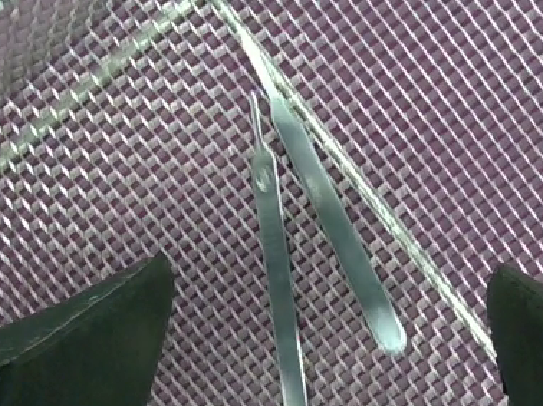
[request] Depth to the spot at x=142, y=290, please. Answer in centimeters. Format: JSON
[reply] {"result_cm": 12.9}
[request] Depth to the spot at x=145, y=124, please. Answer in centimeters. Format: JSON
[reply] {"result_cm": 21.3}
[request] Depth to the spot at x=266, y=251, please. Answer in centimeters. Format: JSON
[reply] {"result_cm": 21.1}
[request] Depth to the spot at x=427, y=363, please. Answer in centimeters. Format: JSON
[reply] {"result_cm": 21.0}
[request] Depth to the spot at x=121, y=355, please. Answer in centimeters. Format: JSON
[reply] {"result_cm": 11.6}
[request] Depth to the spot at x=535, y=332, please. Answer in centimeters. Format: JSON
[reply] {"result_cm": 10.4}
